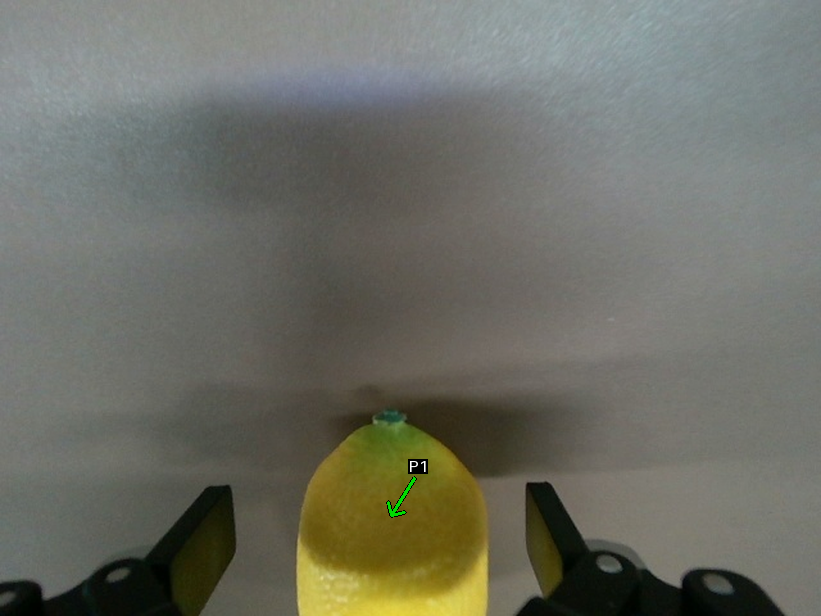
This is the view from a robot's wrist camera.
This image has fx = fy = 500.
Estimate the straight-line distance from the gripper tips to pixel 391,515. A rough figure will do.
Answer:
3 cm
